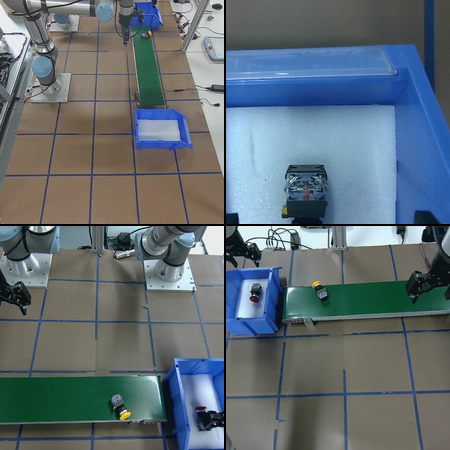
How far forward, along the gripper's axis, is the red button at (306, 217) from the tips of the jaws? Estimated 9.7 cm.
Sideways adjustment for the red button at (306, 217)? It's 0.8 cm left.
